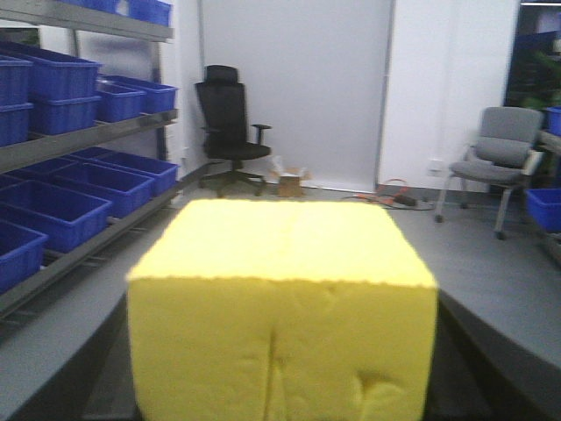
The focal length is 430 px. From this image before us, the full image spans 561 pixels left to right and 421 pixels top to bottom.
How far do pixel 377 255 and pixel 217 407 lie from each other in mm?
40

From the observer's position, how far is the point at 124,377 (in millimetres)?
83

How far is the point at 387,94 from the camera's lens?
3.665 meters

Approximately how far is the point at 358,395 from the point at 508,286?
244.5cm

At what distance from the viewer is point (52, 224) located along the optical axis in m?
1.992

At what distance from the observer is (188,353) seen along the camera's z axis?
74mm

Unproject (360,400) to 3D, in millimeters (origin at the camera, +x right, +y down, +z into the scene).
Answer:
(14, 37, 78)

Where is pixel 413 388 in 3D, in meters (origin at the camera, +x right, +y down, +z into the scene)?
(0.024, 0.035, 0.079)

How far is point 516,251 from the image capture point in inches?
103.38

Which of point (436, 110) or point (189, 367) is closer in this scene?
point (189, 367)

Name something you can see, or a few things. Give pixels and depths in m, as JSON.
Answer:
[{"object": "yellow foam block", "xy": [280, 290], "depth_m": 0.072}]

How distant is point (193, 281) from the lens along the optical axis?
72 millimetres

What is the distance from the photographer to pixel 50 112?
181.9cm

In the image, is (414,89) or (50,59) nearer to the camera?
(50,59)

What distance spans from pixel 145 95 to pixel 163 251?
2.812 metres

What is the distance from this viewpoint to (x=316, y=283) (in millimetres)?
72

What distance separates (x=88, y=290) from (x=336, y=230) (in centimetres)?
225.8

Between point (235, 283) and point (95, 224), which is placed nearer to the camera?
point (235, 283)
